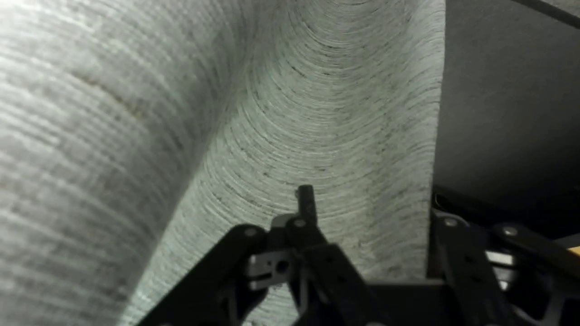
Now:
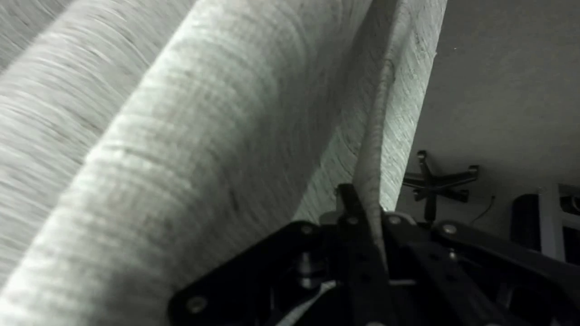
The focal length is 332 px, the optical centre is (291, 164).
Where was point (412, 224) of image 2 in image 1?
on the gripper
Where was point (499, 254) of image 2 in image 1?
on the gripper
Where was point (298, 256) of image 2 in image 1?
on the gripper
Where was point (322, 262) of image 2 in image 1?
on the gripper
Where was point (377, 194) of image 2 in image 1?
on the gripper
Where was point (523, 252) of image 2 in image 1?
on the gripper
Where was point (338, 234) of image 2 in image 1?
on the gripper
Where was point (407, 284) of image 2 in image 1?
on the gripper
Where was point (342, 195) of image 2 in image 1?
on the gripper
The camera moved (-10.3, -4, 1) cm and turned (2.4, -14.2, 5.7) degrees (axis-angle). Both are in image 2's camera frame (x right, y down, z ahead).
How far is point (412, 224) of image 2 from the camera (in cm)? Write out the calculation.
Same point in image 1: it moves with the camera, so can't triangulate
Depth by eye ≈ 12.6 cm
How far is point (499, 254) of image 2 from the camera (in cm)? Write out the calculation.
Same point in image 1: it moves with the camera, so can't triangulate
Depth by eye ≈ 10.5 cm
